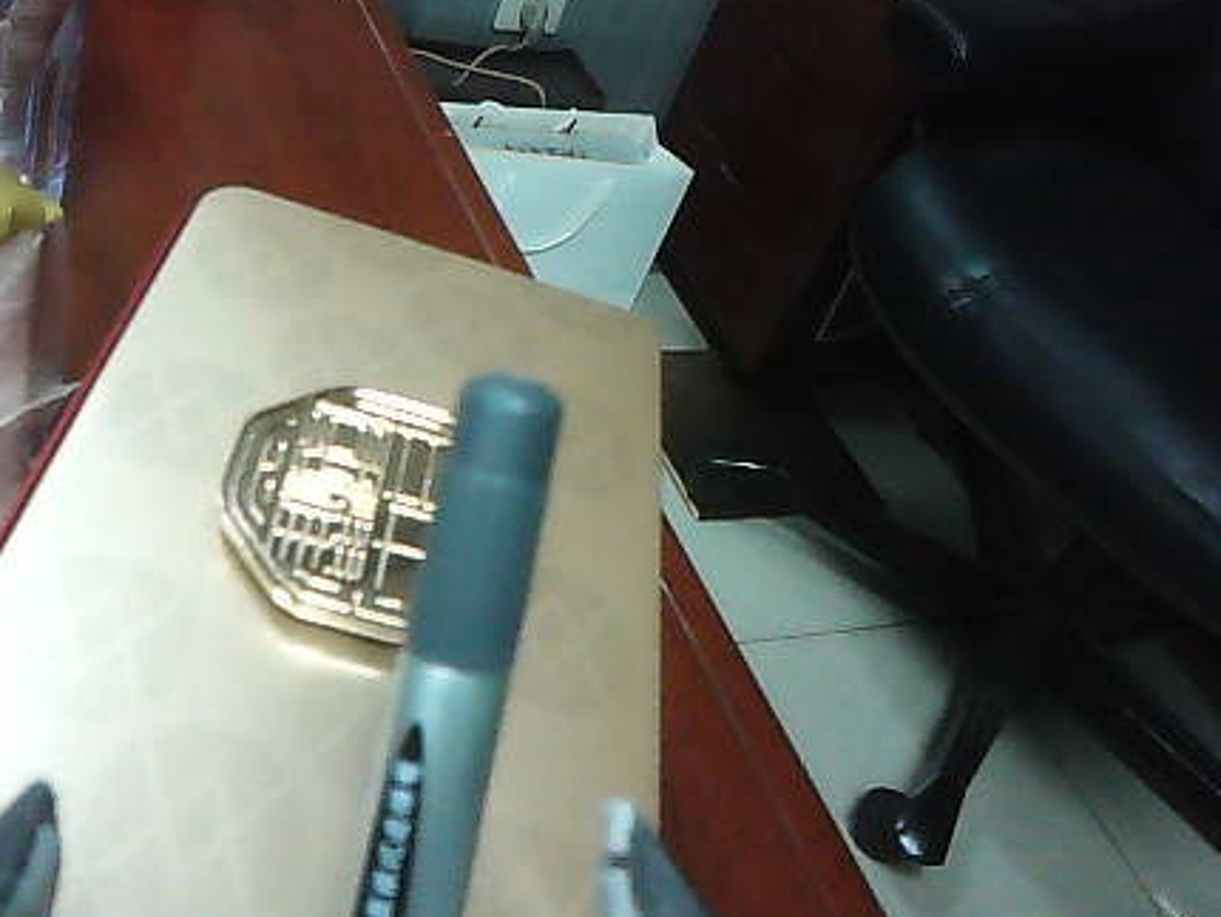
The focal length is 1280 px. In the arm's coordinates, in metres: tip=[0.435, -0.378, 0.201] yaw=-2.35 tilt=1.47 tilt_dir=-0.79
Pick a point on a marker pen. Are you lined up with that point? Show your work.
Marker pen: pixel (467, 611)
Spot straight below the gripper: (314, 894)
Offset right in the image ≈ 0.009 m
Offset up in the image ≈ 0.011 m
Image right, in the arm's axes = (cos(yaw), sin(yaw)) = (cos(-2.35), sin(-2.35)) = (-0.703, -0.711)
Image up, in the arm's axes = (-sin(yaw), cos(yaw)) = (0.711, -0.703)
Move = offset right × image right + offset up × image up = 0.009 × (-0.703, -0.711) + 0.011 × (0.711, -0.703) = (0.001, -0.014) m
Goal = tip + move = (0.435, -0.378) + (0.001, -0.014) = (0.436, -0.392) m
Distance to move = √(0.001² + (-0.014)²) = 0.014 m
Lined up (within 0.02 m)? 0.014 < 0.02, so yes
